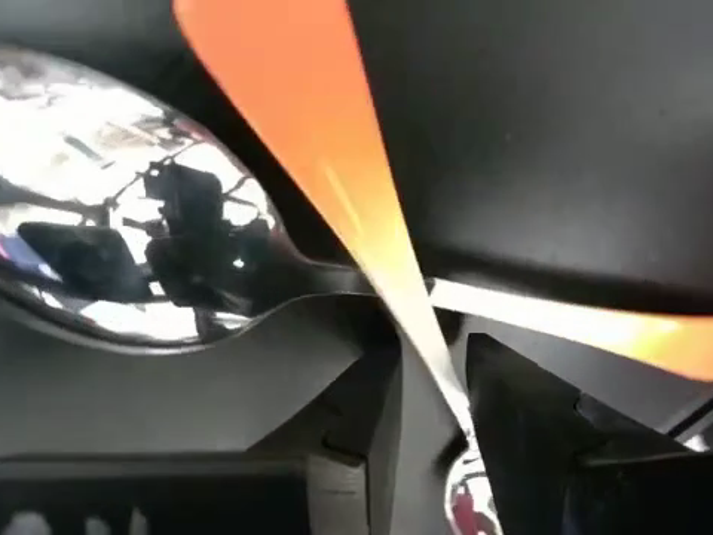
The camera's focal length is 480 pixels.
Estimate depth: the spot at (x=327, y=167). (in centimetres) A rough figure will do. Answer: Close to 8 centimetres.
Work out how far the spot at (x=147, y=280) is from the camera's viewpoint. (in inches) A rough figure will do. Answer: 3 inches from the camera.
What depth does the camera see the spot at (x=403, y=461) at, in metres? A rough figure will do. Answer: Looks like 0.13 metres.
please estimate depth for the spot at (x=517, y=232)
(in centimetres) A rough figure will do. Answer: Close to 10 centimetres.
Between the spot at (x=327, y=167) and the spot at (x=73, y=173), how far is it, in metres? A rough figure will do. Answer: Just about 0.04 metres.
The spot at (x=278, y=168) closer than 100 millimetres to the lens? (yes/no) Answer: Yes.
